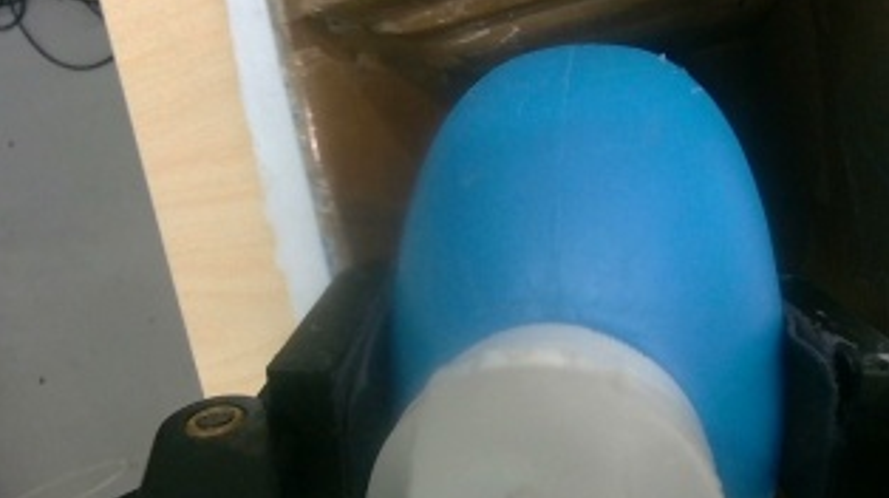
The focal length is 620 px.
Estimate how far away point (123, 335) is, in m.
1.14
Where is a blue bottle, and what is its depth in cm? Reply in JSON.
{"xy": [567, 270], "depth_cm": 7.4}
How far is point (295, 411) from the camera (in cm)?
7.0
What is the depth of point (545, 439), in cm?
5.8
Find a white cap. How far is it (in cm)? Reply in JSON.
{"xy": [542, 496], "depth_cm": 5.6}
